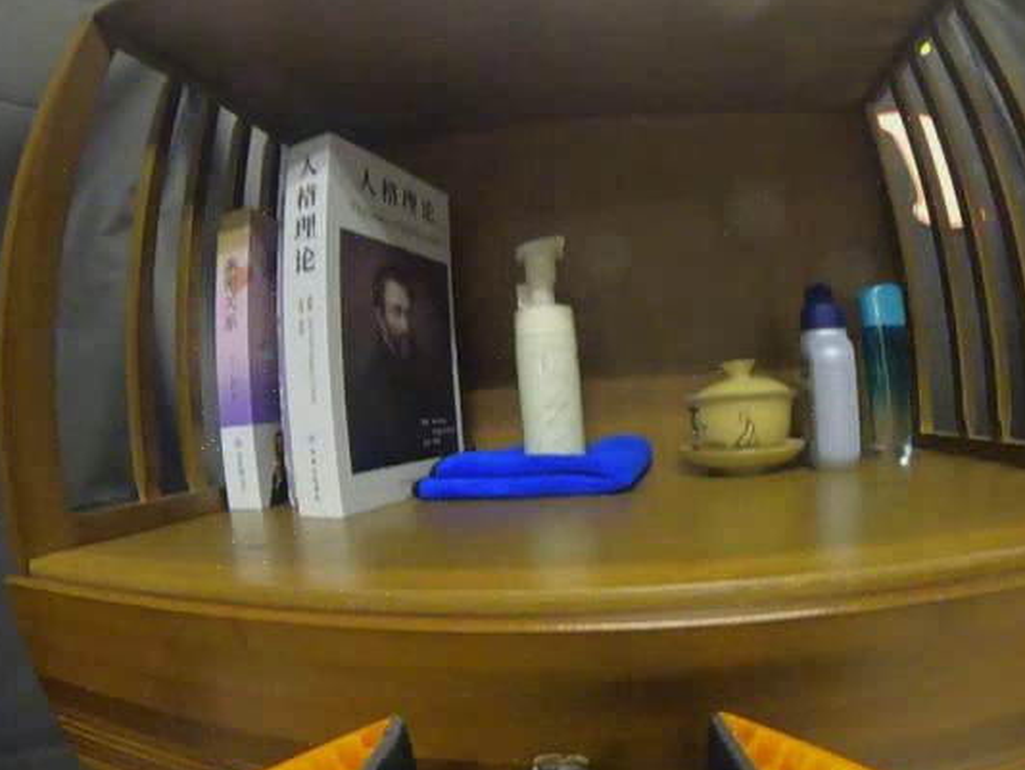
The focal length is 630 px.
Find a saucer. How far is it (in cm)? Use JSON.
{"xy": [764, 457], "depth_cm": 39.4}
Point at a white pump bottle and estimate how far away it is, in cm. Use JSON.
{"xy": [544, 317], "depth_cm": 43.4}
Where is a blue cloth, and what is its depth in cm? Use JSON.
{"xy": [484, 471], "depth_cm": 39.8}
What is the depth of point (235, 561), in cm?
24.5
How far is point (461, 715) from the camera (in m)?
0.186
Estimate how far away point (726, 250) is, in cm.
51.4
